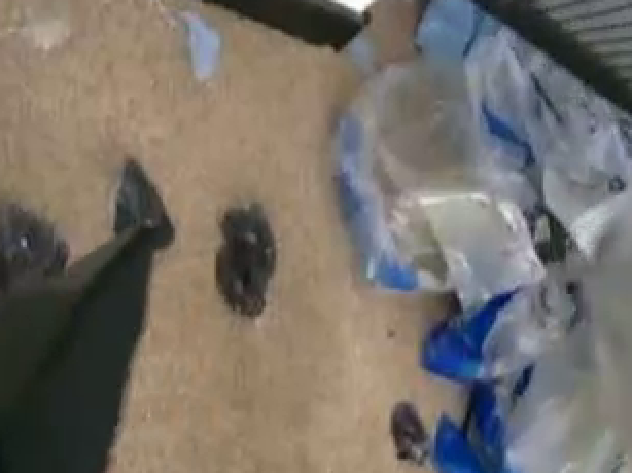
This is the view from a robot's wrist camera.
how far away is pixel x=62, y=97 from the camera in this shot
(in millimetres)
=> About 521 millimetres.
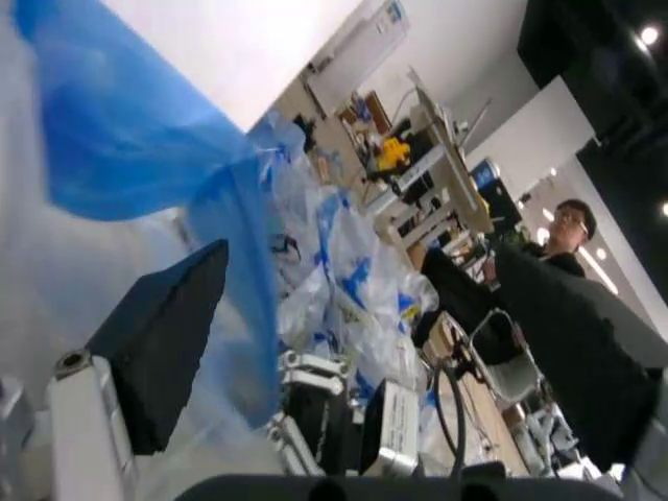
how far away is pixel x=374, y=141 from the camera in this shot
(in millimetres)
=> About 4643 millimetres.
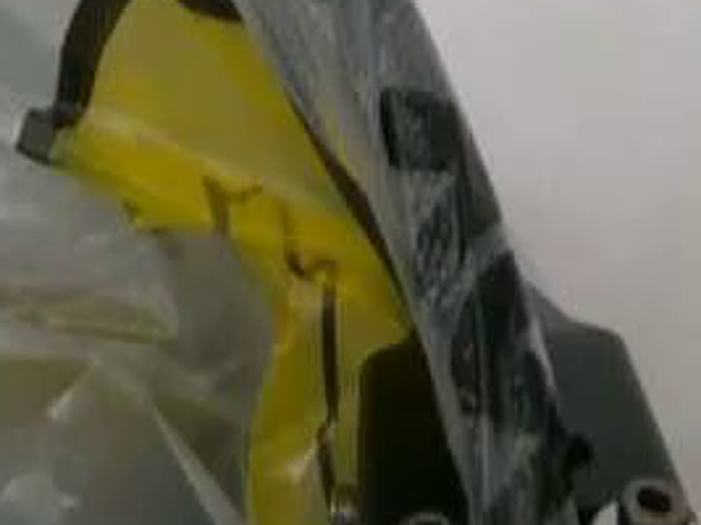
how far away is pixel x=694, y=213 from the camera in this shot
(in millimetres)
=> About 364 millimetres.
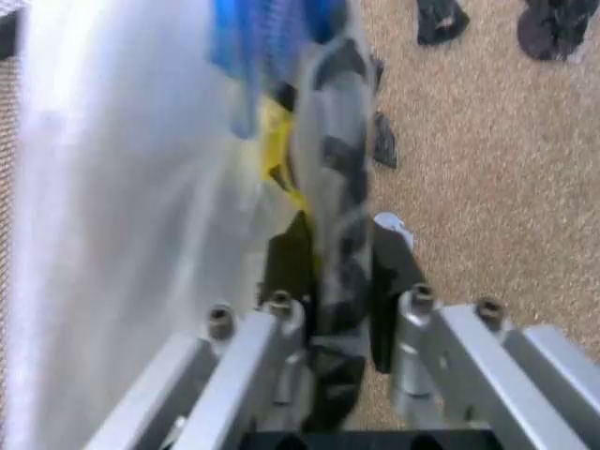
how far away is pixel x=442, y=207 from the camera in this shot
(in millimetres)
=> About 295 millimetres.
